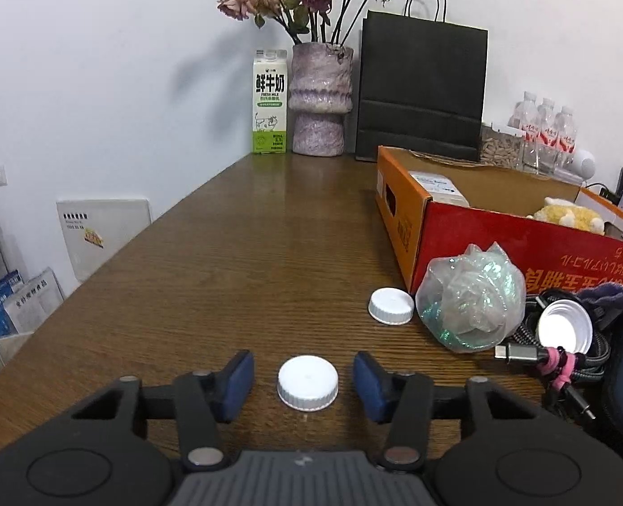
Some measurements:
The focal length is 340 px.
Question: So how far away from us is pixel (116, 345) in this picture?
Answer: 17.4 centimetres

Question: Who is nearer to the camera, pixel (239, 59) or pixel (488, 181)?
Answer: Pixel (488, 181)

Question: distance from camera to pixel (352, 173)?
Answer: 56.0 centimetres

